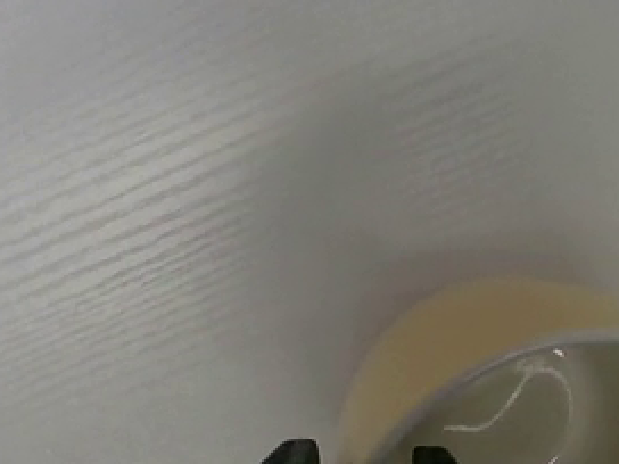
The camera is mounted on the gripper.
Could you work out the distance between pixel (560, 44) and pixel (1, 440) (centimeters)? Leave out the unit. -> 16.6
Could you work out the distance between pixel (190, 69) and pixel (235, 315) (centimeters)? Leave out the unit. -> 5.8
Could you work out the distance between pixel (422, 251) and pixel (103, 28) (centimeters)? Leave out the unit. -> 8.9
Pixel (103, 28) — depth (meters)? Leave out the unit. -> 0.213
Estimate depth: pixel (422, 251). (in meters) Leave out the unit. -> 0.218
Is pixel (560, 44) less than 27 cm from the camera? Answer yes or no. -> Yes
